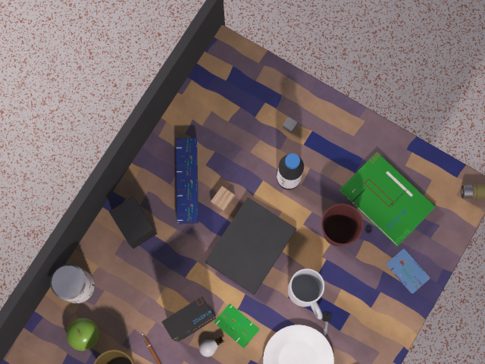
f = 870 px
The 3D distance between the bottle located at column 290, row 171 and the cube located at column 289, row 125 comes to 0.18 m.
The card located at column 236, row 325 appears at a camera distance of 1.88 m.
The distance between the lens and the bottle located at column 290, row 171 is 1.80 m.
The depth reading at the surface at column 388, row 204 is 1.91 m.
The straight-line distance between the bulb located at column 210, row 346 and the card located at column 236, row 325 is 0.08 m.
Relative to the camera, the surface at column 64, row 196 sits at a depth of 2.71 m.
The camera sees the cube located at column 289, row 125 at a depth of 1.94 m.
